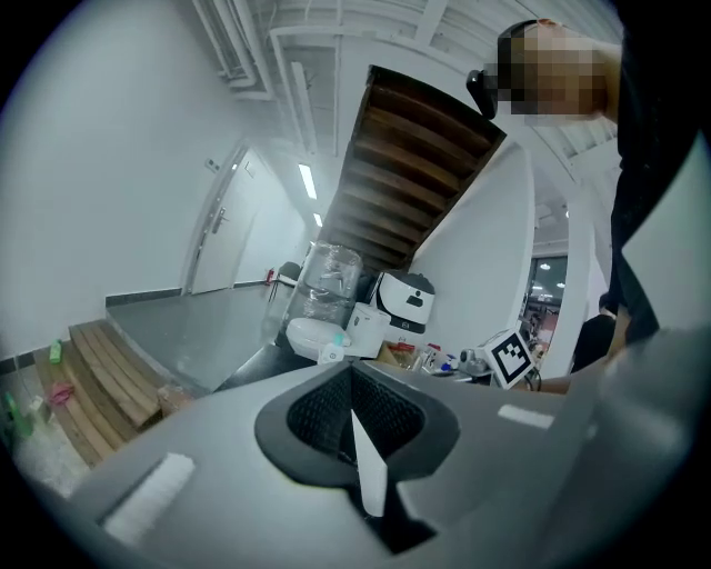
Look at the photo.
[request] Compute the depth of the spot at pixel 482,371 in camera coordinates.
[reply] roughly 176 mm
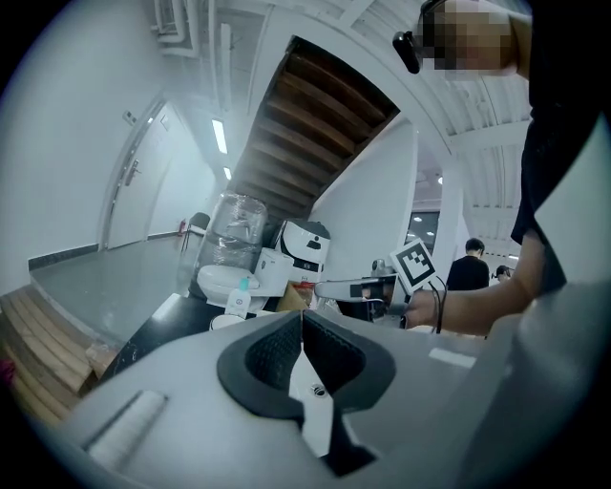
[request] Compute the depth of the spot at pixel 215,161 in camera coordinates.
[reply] roughly 3563 mm
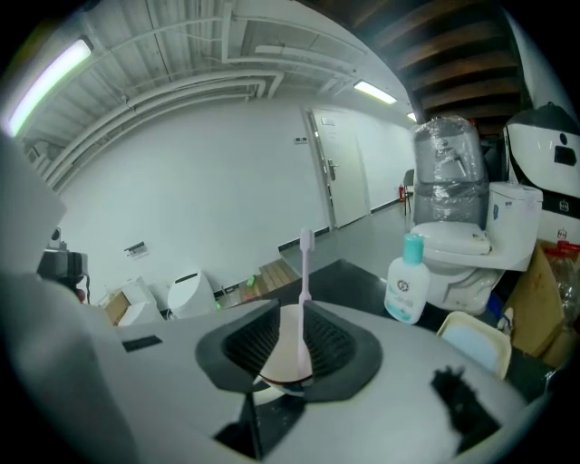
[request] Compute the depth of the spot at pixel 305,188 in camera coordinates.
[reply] roughly 1980 mm
